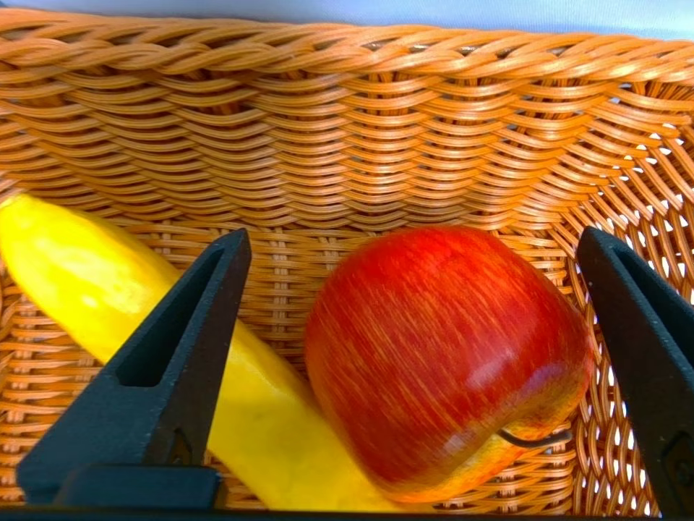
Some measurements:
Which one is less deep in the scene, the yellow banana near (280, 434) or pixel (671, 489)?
pixel (671, 489)
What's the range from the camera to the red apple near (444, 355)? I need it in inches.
~4.5 inches
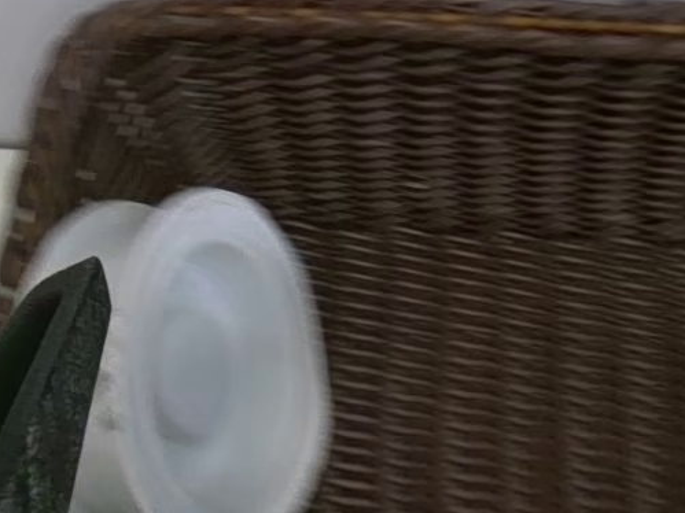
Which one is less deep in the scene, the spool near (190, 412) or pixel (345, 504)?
the spool near (190, 412)
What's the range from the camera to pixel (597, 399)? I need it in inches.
~12.0 inches
